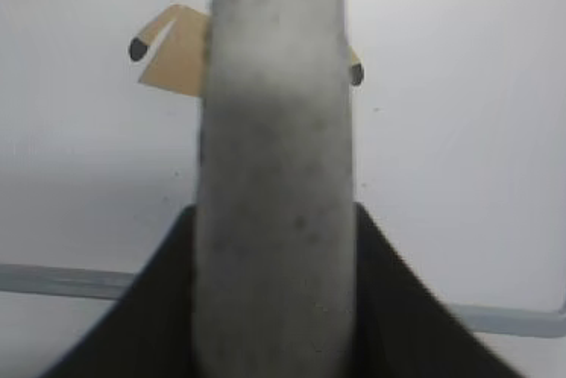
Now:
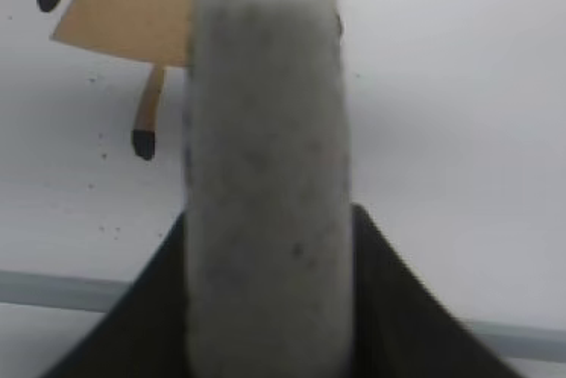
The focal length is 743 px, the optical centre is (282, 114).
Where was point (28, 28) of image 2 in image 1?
[118, 74]
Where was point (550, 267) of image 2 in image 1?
[519, 260]
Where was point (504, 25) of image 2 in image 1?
[481, 73]
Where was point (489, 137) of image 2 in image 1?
[472, 158]
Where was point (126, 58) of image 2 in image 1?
[196, 97]
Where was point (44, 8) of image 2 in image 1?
[134, 58]
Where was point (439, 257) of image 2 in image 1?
[435, 253]
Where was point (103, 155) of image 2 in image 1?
[174, 174]
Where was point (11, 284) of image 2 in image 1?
[92, 283]
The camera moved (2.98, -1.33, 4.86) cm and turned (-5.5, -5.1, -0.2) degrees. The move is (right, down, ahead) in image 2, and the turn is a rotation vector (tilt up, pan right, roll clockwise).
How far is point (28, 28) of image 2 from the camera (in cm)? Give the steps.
Match in image 1: (118, 74)
Lens distortion: small
With the camera's turn undone = (118, 74) rotated by (5.5, 5.1, 0.2) degrees = (185, 3)
Parallax in x = 185 - 28 = 157 px
Pixels from centre = 185 - 282 = -97 px
Depth = (focal length * move right - pixels from centre * move ahead) / parallax = (743 * 2.98 - (-97) * 4.86) / 157 = (2214.14 - (-471.42)) / 157 = 2685.56 / 157 = 17.1 cm
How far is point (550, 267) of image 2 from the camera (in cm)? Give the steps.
Match in image 1: (519, 260)
Lens distortion: small
With the camera's turn undone = (519, 260) rotated by (5.5, 5.1, 0.2) degrees = (590, 192)
Parallax in y = 192 - 267 = -75 px
Pixels from centre = 192 - 114 = 78 px
Depth = (focal length * move down - pixels from centre * move ahead) / parallax = (743 * (-1.33) - 78 * 4.86) / (-75) = (-988.19 - 379.08) / (-75) = -1367.27 / (-75) = 18.2 cm
